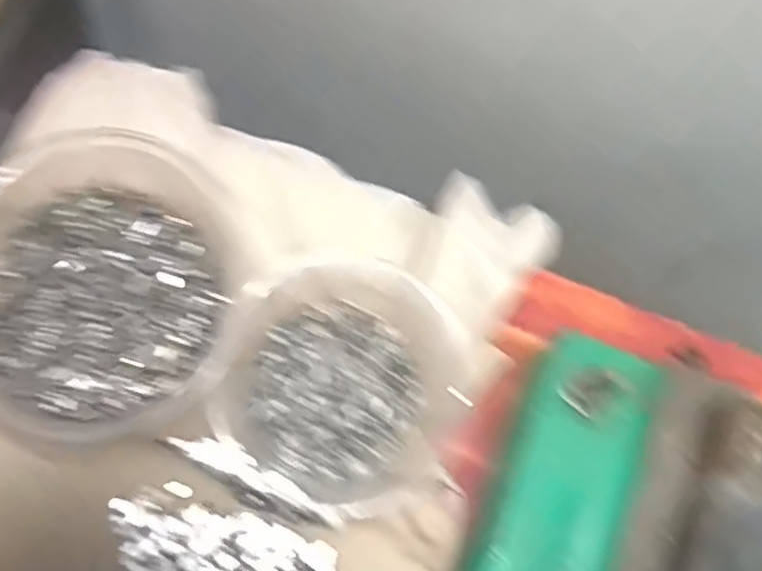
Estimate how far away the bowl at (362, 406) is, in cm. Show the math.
Edge pixels: (413, 276), (282, 497)
True size ~ 12.9 cm
Size in the image = sqrt((413 - 282)**2 + (497 - 276)**2) = 257 px
Focal length ~ 750 px
Distance = focal length * true size / size in the image = 750 * 12.9 / 257 = 37.6 cm
